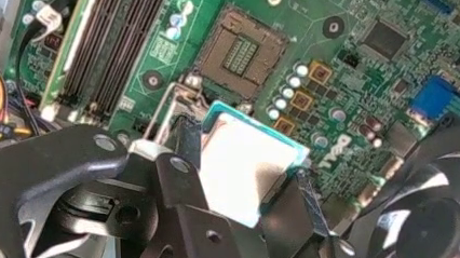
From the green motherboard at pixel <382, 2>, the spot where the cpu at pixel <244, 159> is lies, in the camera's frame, 8 centimetres to the left, 9 centimetres down and 8 centimetres back.
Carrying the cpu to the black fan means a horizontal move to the right in the frame.
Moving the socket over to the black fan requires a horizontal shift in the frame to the right.
